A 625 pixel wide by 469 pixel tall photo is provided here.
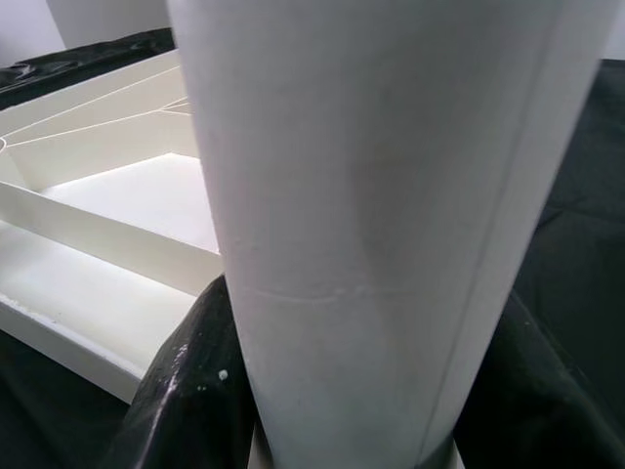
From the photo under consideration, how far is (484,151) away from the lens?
48mm

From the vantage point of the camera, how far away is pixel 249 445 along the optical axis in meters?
0.063

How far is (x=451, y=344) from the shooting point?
0.173 feet

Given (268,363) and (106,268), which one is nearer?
(268,363)

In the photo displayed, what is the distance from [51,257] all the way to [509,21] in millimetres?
253

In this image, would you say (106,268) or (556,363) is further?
(106,268)

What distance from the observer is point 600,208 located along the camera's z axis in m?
0.230

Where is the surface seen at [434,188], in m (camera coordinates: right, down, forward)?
(0.015, -0.005, 0.050)

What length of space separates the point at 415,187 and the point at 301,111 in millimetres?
17

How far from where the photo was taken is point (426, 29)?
41 mm

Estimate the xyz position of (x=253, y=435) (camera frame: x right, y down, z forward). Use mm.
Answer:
(-10, 33, 64)

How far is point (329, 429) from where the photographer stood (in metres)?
0.057

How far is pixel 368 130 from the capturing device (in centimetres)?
4.7

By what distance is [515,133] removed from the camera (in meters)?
0.048

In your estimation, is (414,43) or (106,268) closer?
(414,43)

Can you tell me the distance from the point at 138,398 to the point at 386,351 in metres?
0.036

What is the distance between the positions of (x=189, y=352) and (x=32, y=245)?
0.751 ft

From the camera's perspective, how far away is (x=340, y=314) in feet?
0.166

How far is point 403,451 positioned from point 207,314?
37 millimetres

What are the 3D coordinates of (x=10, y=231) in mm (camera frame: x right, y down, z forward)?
(-190, 0, 247)
